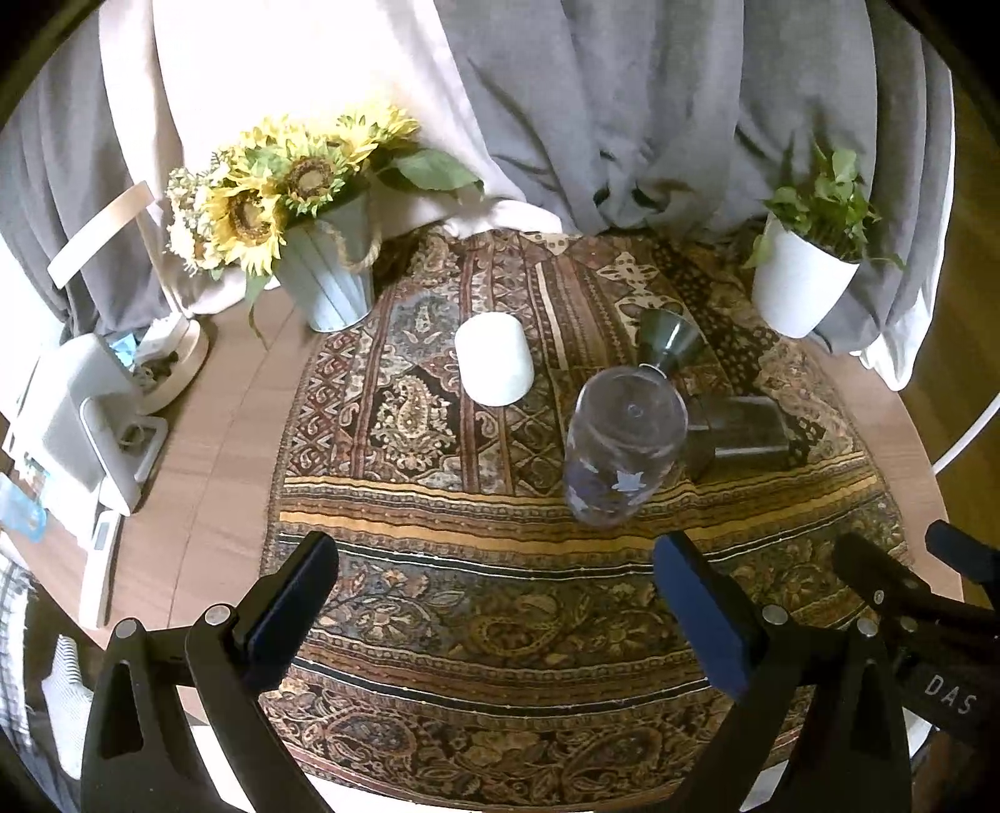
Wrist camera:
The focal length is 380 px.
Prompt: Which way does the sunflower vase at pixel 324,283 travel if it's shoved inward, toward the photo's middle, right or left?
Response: right

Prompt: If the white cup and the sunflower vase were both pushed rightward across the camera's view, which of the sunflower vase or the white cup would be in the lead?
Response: the white cup

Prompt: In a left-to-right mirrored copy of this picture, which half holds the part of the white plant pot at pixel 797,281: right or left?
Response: left

